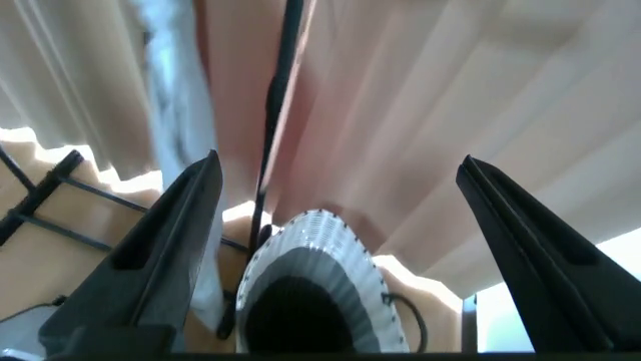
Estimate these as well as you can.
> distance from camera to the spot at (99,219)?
About 1016 millimeters.
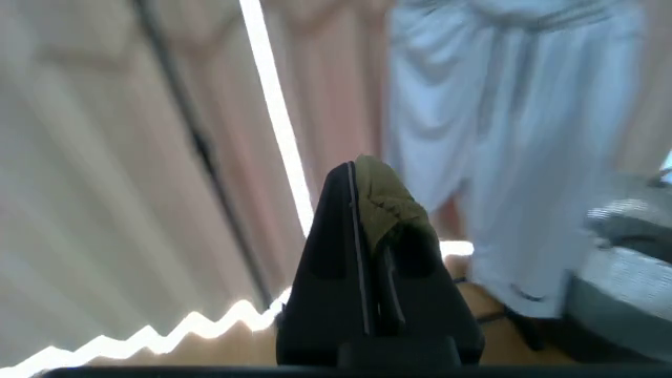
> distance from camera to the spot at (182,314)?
About 1173 millimeters.
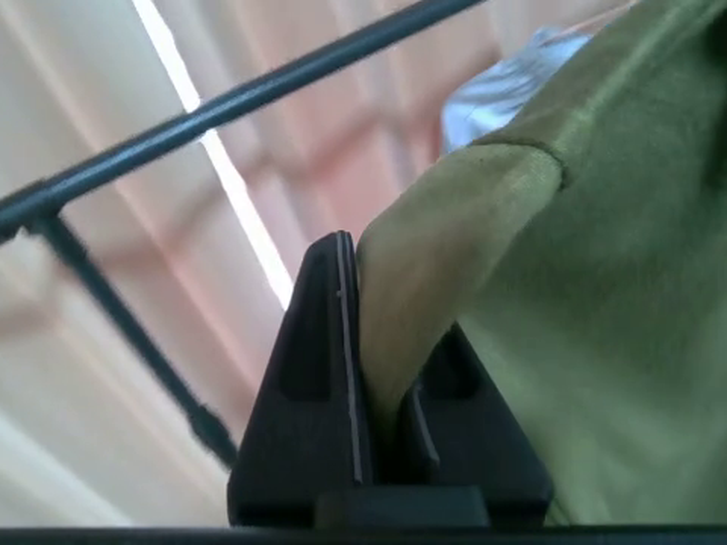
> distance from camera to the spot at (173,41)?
About 438 millimeters.
